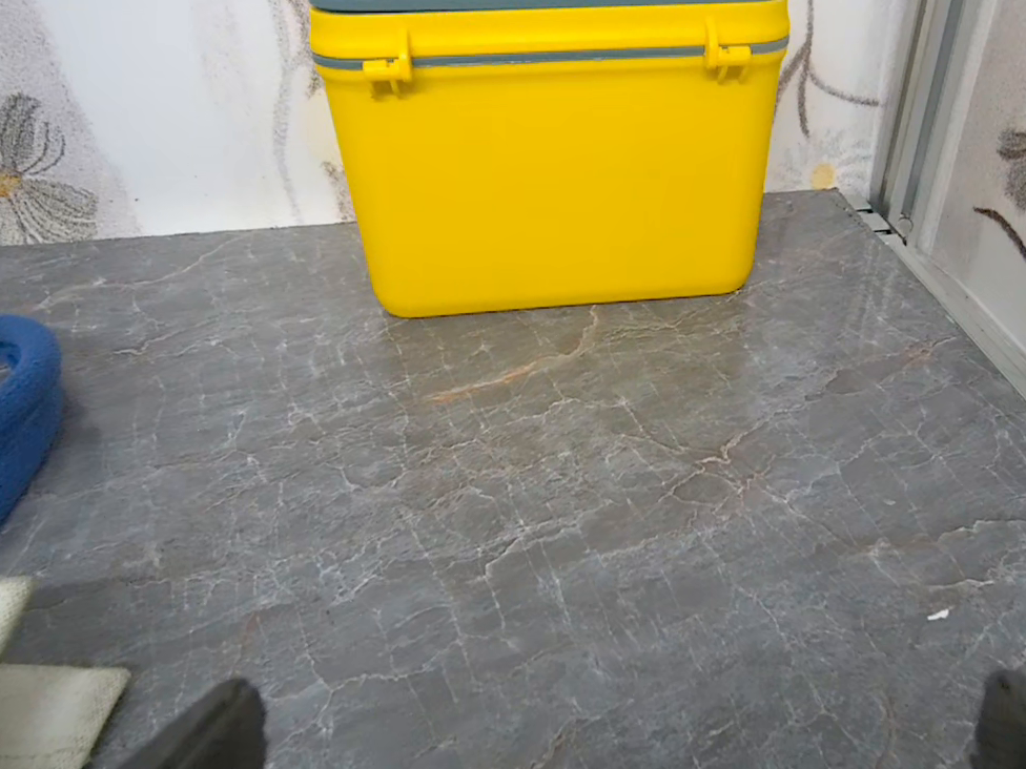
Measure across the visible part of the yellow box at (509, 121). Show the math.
Real size ≈ 20.3 cm
Opposite edges: (337, 125), (772, 117)
Size in the image = √((772 - 337)² + (125 - 117)²) = 435 px
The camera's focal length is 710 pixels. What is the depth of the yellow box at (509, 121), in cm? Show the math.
Distance from the camera = focal length · real size / size in the image = 710 · 20.3 / 435 = 33.1 cm
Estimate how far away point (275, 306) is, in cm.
39.8
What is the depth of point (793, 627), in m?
0.244
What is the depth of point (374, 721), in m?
0.219
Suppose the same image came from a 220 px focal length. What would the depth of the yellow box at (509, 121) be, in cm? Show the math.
Distance from the camera = focal length · real size / size in the image = 220 · 20.3 / 435 = 10.3 cm
